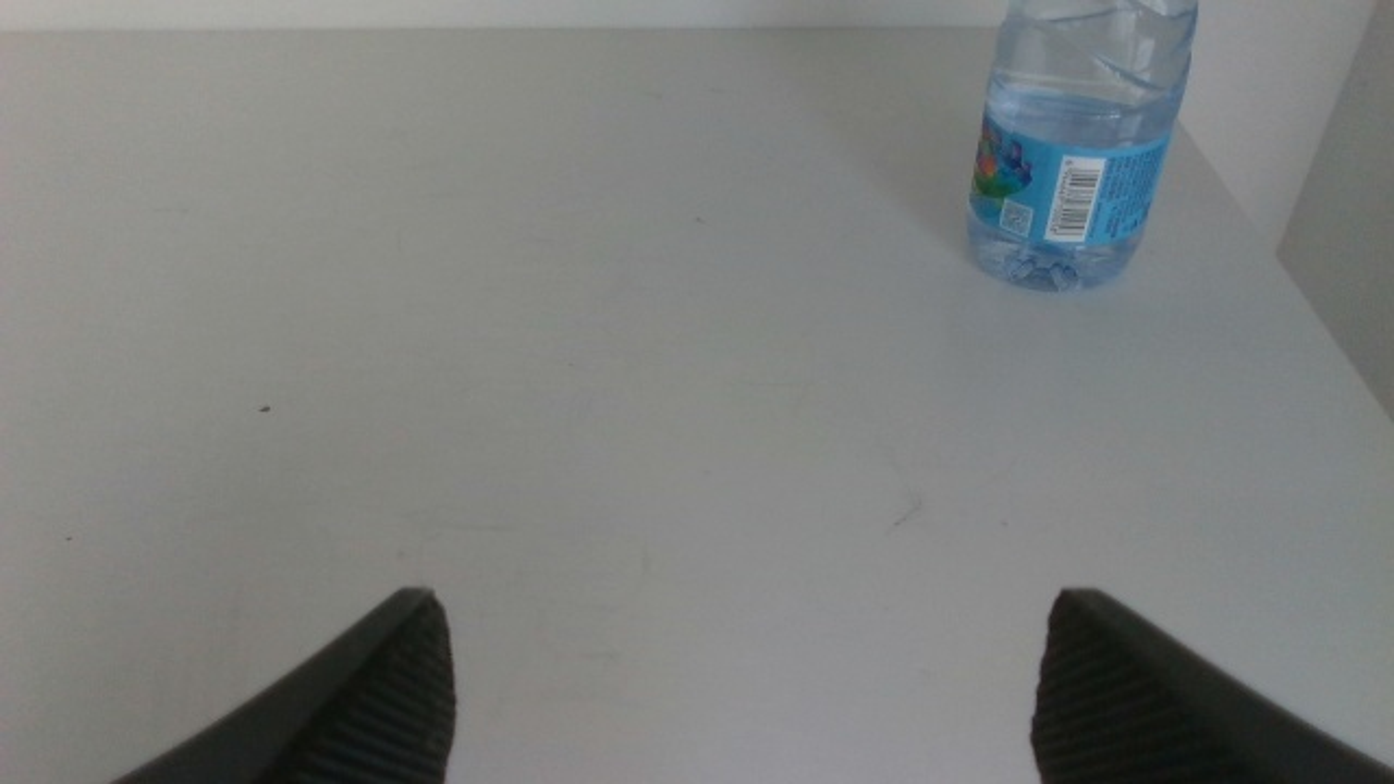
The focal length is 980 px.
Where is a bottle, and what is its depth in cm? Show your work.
Position in the image: (1085, 86)
Opposite edges: (984, 123), (1164, 152)
Span in the image = sqrt((1164 - 984)^2 + (152 - 123)^2) = 182 px
Physical span ≈ 6.1 cm
Depth = focal length * physical span / span in the image = 980 * 6.1 / 182 = 32.8 cm
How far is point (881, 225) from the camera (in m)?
0.420
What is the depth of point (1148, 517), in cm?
29.3
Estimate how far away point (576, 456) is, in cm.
31.6
